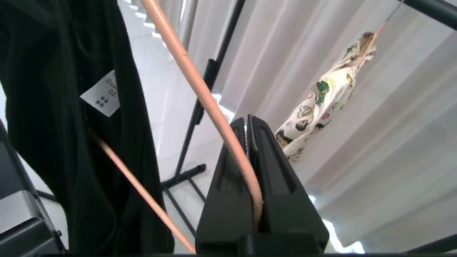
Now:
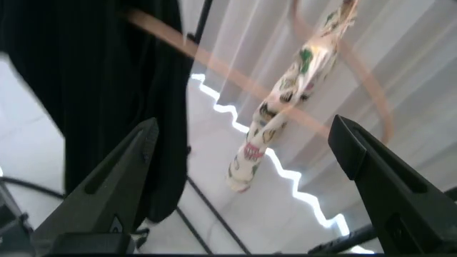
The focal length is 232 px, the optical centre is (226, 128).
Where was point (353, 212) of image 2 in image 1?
[371, 240]
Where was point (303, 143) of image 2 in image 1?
[318, 165]
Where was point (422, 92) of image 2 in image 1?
[443, 119]
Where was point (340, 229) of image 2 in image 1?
out of view
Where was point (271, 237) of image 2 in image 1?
out of view
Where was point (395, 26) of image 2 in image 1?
[413, 54]
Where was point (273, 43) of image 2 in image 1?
[289, 66]
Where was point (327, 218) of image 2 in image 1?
[344, 246]
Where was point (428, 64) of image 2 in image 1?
[449, 92]
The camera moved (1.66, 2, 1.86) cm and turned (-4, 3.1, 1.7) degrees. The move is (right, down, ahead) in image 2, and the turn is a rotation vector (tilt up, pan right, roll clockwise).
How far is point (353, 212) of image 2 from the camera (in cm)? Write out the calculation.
In image 1: (371, 240)
Lens distortion: small
With the camera's turn undone = (371, 240) rotated by (4, -3.1, -1.7) degrees = (353, 214)
Disparity in y = 214 - 212 = 2 px, too small to triangulate
Depth ~ 123.4 cm
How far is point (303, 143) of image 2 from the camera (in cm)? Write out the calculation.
In image 1: (318, 165)
Lens distortion: small
With the camera's turn undone = (318, 165) rotated by (4, -3.1, -1.7) degrees = (304, 146)
Disparity in y = 146 - 143 = 3 px, too small to triangulate
Depth ~ 133.3 cm
